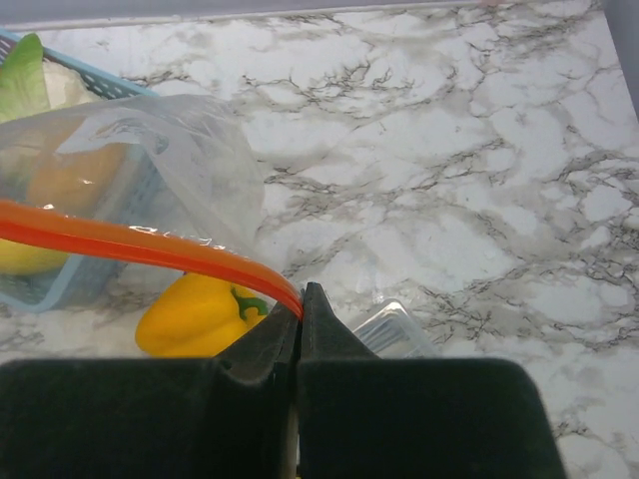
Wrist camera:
For this image, determine the depth of point (274, 247). [millimetres] Spell it out.

four hundred eight millimetres

For this image, determine the depth of point (567, 298). [millimetres] Spell it out.

four hundred twelve millimetres

For this image, determine the depth of point (499, 80). [millimetres] Spell it out.

four hundred sixty-five millimetres

For this image, determine the depth of point (478, 93). [millimetres] Spell it out.

four hundred sixty millimetres

For this image, determine the depth of point (608, 74). [millimetres] Spell it out.

four hundred seventy-five millimetres

For this image, determine the depth of point (105, 293). [millimetres] Spell it out.

three hundred eighty-nine millimetres

